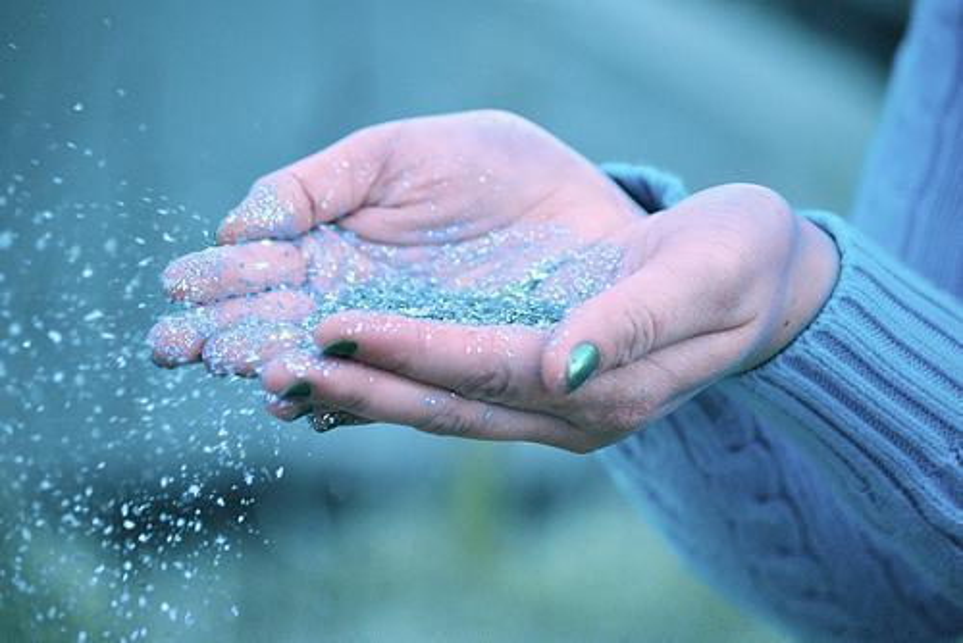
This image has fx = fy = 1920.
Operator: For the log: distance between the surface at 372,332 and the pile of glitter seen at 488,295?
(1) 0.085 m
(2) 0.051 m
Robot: 1
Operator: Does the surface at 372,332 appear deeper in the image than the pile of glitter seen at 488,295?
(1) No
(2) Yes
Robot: 1
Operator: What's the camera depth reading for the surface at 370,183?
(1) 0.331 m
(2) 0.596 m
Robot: 2
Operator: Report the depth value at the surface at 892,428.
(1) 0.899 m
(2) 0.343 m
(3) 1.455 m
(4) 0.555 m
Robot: 4
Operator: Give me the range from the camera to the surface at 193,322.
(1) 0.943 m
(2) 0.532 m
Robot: 2
